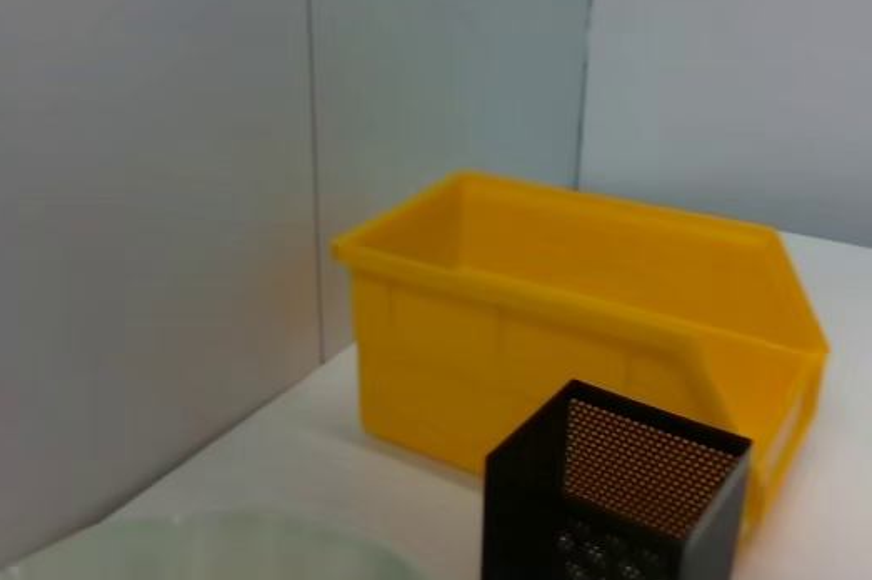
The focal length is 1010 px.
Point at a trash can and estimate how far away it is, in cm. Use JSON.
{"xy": [589, 322], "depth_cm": 45.1}
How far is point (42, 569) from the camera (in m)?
0.398
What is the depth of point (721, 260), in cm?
53.8
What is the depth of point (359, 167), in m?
0.636
